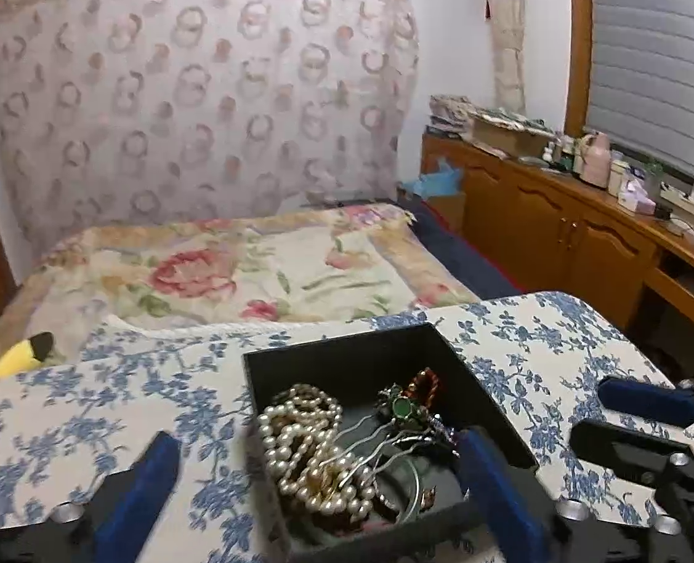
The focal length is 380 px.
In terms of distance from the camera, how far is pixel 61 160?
1.475m

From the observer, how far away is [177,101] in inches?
63.54

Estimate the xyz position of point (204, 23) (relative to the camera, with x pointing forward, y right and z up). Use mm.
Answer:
(1469, -662, 1319)

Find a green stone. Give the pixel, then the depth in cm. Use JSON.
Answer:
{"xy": [404, 410], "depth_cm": 22.8}

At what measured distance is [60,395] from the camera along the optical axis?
0.779 feet

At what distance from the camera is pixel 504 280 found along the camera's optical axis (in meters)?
1.042

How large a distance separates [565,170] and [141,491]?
1.969m

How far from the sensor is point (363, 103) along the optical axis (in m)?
1.938

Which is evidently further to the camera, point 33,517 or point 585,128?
point 585,128

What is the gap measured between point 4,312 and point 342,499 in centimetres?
107.7

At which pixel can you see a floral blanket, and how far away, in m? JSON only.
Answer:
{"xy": [229, 269], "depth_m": 1.022}

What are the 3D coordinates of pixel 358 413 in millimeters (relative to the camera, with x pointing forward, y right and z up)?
(253, 8, -92)

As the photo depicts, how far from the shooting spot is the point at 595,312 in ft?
1.309

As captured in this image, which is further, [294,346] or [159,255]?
[159,255]

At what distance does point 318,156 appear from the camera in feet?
6.647

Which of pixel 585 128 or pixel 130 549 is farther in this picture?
pixel 585 128

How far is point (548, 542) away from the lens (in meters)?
0.057

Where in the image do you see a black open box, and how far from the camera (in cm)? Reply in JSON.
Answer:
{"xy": [352, 555], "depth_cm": 13.3}

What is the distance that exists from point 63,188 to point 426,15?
2224mm

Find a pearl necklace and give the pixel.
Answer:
(306,453)

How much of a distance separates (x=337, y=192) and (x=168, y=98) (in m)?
1.079

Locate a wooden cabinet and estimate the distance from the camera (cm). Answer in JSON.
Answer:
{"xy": [598, 232], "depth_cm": 118.7}
